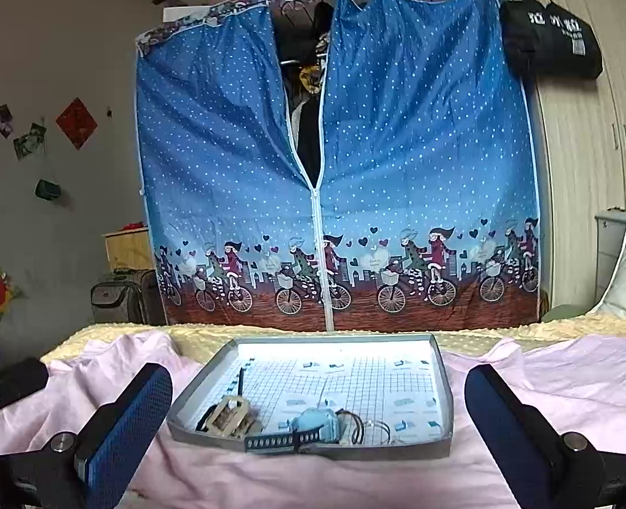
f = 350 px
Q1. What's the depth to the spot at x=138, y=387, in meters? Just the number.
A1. 0.086

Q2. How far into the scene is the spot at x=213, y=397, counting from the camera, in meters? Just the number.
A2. 0.480

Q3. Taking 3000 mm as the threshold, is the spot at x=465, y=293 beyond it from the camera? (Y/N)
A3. N.

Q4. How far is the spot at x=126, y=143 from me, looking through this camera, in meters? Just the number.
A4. 2.637

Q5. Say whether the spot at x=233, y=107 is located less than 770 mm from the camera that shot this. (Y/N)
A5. N.

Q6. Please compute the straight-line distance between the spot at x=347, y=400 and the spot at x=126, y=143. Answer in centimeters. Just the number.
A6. 299.3

